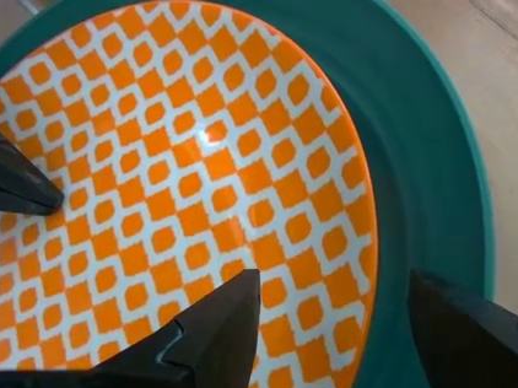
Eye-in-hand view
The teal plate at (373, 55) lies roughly 8.9 centimeters from the fingertips.
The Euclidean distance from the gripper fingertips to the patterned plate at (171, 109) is 11.8 centimeters.
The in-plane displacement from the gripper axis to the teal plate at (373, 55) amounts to 1.3 centimeters to the right and 6.0 centimeters up.
